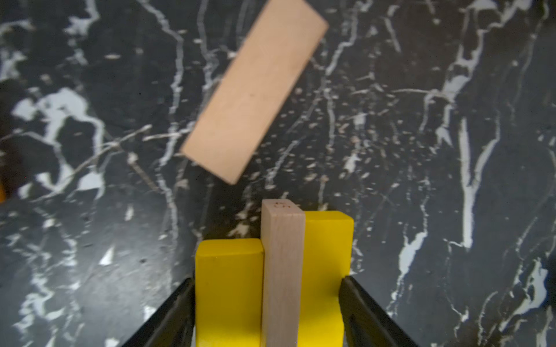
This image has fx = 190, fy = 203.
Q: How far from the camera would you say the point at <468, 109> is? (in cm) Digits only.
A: 11.4
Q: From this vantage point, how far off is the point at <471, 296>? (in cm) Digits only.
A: 13.5
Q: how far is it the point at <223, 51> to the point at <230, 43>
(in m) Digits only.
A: 0.004
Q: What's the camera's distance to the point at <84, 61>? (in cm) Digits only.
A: 7.6
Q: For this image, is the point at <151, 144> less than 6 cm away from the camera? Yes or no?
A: No
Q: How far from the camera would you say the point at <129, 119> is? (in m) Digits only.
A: 0.081
